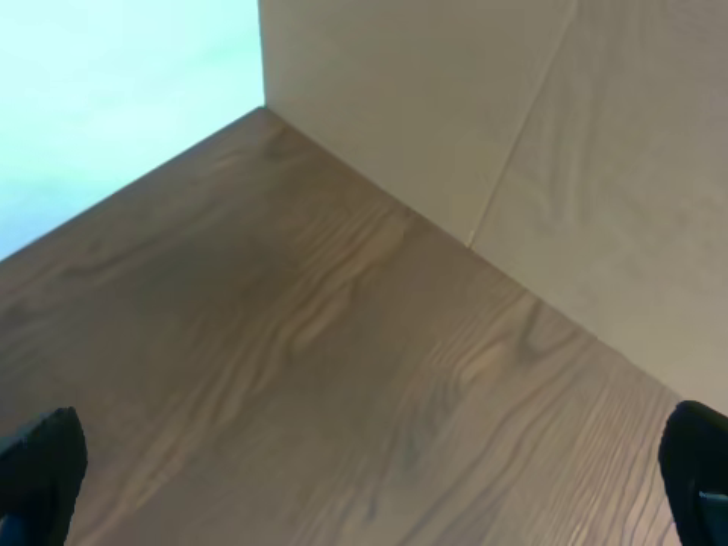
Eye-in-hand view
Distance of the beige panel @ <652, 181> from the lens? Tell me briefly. Estimated at 18.0 in.
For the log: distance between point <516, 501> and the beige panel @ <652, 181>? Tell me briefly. 13.9 in
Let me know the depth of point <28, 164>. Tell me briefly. 22.4 in or so.
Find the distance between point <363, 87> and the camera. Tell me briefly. Close to 25.1 in.
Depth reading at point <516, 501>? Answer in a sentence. Its depth is about 20.3 in.
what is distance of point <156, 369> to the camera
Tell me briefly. Maybe 22.0 in.
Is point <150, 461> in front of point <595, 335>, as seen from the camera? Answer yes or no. yes
